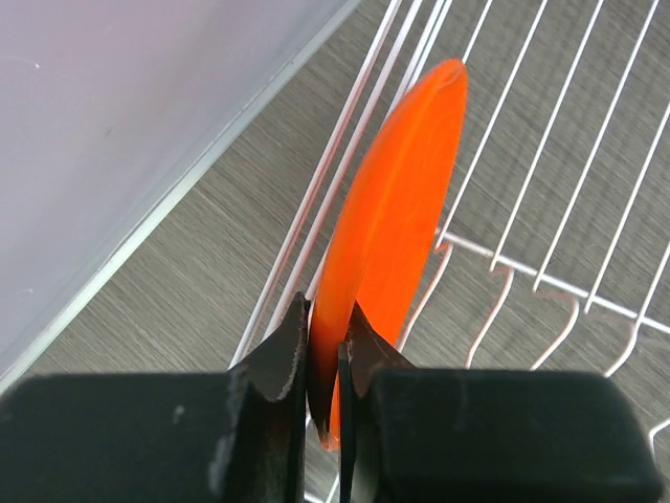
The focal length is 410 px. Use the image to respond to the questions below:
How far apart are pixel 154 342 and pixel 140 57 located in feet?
0.539

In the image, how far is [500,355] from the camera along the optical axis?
9.92 inches

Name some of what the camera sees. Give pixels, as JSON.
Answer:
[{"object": "orange plate", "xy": [393, 199]}]

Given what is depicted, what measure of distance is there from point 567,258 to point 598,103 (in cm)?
10.0

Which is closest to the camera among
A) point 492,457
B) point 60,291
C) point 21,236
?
point 492,457

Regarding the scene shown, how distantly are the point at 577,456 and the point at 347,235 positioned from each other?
7.3 cm

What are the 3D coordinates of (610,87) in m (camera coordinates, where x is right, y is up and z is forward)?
(0.173, 0.105, 0.256)

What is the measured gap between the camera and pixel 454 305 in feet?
0.832

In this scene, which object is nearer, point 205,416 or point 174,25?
point 205,416

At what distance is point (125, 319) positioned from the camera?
0.259 m

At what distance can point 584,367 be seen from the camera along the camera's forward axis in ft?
0.822

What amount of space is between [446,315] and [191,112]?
0.195 meters

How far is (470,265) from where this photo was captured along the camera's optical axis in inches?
10.01

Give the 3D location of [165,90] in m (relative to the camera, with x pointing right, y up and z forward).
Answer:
(-0.087, 0.083, 0.209)

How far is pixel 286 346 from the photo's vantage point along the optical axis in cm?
9.4

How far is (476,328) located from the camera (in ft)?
0.830

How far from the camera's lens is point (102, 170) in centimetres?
21.2

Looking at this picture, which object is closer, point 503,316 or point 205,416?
point 205,416
